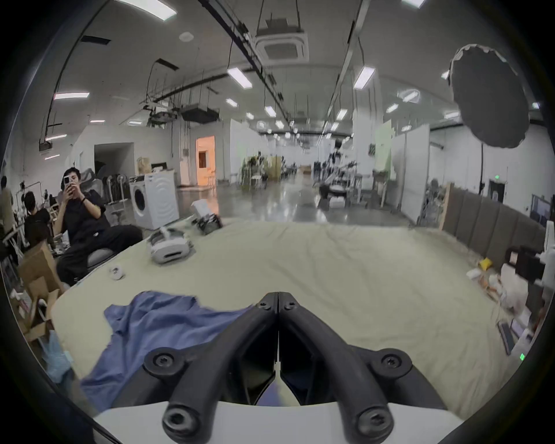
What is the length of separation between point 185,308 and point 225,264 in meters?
0.243

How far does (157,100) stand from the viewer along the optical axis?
3741 millimetres

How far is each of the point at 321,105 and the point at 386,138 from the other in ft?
14.507

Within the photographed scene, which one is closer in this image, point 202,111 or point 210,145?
point 202,111

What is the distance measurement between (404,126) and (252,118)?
6.934 metres

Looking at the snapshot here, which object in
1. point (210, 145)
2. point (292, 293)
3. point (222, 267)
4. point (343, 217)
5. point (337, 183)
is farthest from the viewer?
point (210, 145)

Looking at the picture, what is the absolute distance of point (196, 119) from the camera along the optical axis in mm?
5582

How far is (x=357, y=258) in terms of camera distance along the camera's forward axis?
0.620 metres

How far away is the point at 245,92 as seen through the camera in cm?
534.9

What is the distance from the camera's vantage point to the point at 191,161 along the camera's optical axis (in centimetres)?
651.0

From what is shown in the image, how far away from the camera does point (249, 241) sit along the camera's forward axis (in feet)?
2.552

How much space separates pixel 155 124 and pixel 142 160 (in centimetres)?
575.9

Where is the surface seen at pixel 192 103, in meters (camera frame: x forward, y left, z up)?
(5.148, 3.645, 5.076)

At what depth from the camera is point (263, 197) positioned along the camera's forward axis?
4.400m

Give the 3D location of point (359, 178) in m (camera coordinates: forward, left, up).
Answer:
(3.806, -2.101, 1.126)

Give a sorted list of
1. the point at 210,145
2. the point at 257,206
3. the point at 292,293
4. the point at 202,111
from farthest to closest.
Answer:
1. the point at 210,145
2. the point at 202,111
3. the point at 257,206
4. the point at 292,293

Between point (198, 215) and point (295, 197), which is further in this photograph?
point (295, 197)

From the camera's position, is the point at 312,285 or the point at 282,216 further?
the point at 282,216

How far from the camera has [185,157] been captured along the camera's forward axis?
630.1 centimetres

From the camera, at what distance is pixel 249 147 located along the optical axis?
22.983 ft

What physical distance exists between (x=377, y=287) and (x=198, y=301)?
0.552m

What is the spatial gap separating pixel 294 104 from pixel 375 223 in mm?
6619

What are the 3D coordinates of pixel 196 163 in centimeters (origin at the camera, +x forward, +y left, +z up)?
(644.5, 363.6, 263.1)
